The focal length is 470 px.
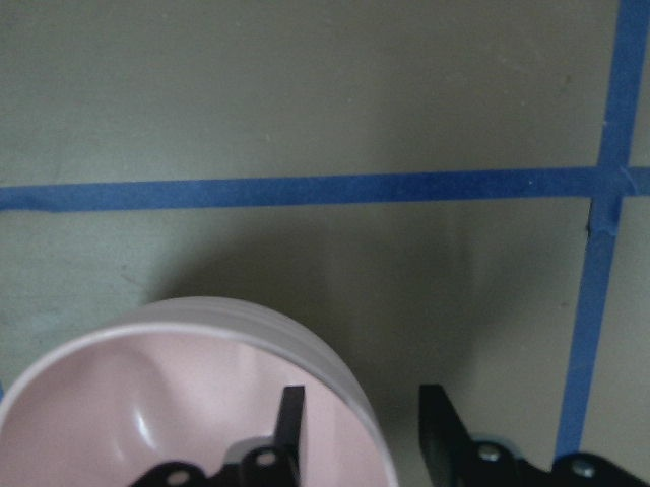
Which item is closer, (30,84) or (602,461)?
(602,461)

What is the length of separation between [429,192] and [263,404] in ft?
0.344

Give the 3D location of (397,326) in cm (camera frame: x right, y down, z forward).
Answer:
(2.7, 3.1, 17.9)

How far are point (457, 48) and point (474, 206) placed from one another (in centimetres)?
5.2

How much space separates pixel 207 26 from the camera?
0.487ft

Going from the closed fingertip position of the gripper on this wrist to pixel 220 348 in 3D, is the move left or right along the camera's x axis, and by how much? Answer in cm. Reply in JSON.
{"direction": "left", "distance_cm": 5.3}

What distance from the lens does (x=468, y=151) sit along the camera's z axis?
0.158 metres

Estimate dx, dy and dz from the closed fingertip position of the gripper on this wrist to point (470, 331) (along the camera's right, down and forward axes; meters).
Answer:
(0.043, -0.025, 0.019)

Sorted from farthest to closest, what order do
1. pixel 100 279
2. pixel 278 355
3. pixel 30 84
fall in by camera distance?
pixel 100 279 → pixel 30 84 → pixel 278 355

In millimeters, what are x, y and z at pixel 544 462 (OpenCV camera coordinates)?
(92, 92, 198)

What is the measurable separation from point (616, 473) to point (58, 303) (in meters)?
0.188

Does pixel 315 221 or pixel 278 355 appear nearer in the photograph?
pixel 278 355

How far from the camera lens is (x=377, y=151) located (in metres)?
0.159

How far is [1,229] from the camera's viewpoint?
173 millimetres

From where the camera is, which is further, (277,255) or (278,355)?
(277,255)

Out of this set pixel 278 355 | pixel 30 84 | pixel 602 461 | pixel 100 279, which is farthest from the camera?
pixel 100 279

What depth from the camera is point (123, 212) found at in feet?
0.556

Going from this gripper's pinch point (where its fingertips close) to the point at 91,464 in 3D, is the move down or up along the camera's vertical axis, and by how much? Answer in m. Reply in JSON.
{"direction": "down", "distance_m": 0.020}

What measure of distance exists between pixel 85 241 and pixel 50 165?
0.029 metres

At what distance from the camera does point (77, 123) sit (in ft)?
0.524

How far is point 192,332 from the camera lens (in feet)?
0.456

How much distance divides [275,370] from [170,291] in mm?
50

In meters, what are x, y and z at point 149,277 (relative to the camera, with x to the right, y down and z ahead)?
(-0.066, 0.012, 0.177)

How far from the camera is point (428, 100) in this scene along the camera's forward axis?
153 mm

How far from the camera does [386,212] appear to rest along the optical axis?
0.544 ft

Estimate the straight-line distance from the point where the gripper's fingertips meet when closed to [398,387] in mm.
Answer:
32

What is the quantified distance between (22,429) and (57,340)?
0.051 meters
